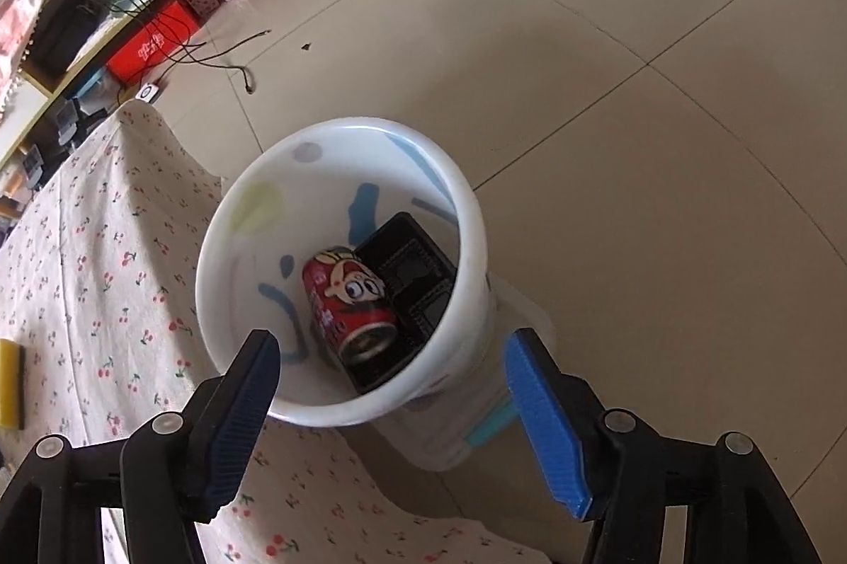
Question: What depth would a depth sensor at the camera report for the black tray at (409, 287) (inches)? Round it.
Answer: 14 inches

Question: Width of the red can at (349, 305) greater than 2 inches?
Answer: Yes

